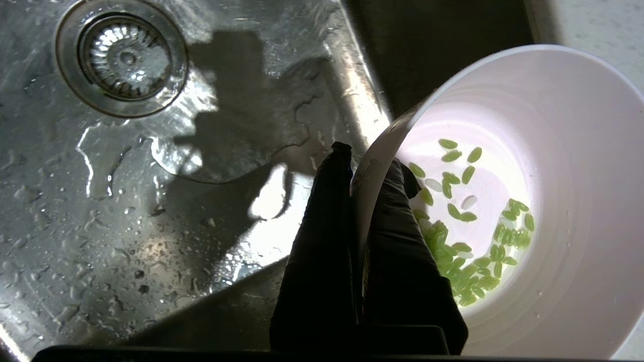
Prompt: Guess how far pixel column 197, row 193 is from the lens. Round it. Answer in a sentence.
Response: Measured from the camera, pixel column 197, row 193 is 36 cm away.

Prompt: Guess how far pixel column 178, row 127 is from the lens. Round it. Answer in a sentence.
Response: Measured from the camera, pixel column 178, row 127 is 35 cm away.

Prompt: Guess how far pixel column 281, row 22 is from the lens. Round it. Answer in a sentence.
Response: Measured from the camera, pixel column 281, row 22 is 36 cm away.

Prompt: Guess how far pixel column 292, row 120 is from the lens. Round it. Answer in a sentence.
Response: Measured from the camera, pixel column 292, row 120 is 38 cm away.

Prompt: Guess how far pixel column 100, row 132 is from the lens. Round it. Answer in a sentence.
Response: Measured from the camera, pixel column 100, row 132 is 33 cm away.

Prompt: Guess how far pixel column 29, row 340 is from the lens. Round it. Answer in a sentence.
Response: Measured from the camera, pixel column 29, row 340 is 34 cm away.

